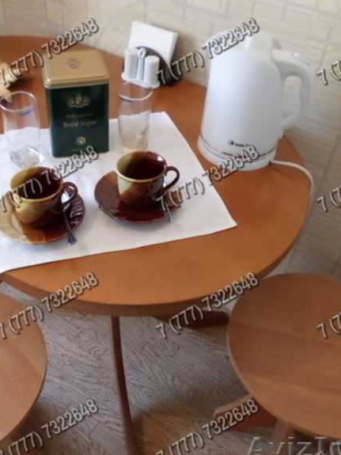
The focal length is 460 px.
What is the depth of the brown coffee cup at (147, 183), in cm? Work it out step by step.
Opposite edges: (116, 176), (179, 176)
Actual size ≈ 10.5 cm
Apparent size = 179 - 116 = 63 px
Depth = focal length * actual size / apparent size = 460 * 10.5 / 63 = 76.7 cm
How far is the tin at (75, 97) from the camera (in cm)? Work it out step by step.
Opposite edges: (66, 51), (77, 154)
Actual size ≈ 19.4 cm
Apparent size = sqrt((77 - 66)^2 + (154 - 51)^2) = 104 px
Depth = focal length * actual size / apparent size = 460 * 19.4 / 104 = 85.8 cm
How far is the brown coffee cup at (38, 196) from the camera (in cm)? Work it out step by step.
Opposite edges: (9, 196), (76, 196)
Actual size ≈ 10.6 cm
Apparent size = 76 - 9 = 67 px
Depth = focal length * actual size / apparent size = 460 * 10.6 / 67 = 72.8 cm
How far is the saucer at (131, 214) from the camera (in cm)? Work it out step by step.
Opposite edges: (96, 184), (174, 211)
Actual size ≈ 14.1 cm
Apparent size = sqrt((174 - 96)^2 + (211 - 184)^2) = 83 px
Depth = focal length * actual size / apparent size = 460 * 14.1 / 83 = 78.1 cm
